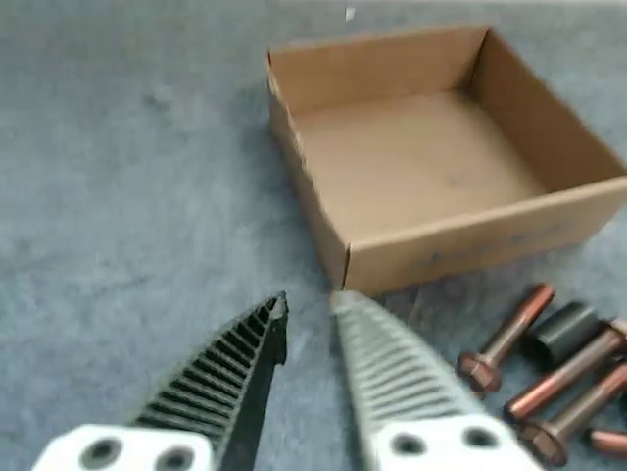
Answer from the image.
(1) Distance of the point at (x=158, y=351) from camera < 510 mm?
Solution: Yes.
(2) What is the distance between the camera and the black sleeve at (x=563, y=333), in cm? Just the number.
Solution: 20.2
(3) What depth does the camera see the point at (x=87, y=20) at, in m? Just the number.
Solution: 0.379
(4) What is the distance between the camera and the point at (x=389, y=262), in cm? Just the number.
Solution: 20.2
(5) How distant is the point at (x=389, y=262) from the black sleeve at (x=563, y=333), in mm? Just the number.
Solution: 86
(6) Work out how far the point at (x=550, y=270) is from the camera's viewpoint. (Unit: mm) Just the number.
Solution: 239
